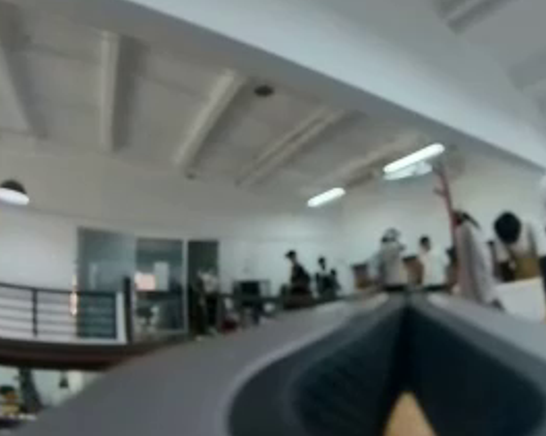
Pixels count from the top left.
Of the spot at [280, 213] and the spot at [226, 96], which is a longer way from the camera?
spot at [280, 213]
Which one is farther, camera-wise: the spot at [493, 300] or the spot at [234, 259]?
spot at [234, 259]
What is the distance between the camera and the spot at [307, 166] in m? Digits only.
5.63
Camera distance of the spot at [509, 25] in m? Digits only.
2.20
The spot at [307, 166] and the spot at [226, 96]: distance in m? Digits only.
2.32
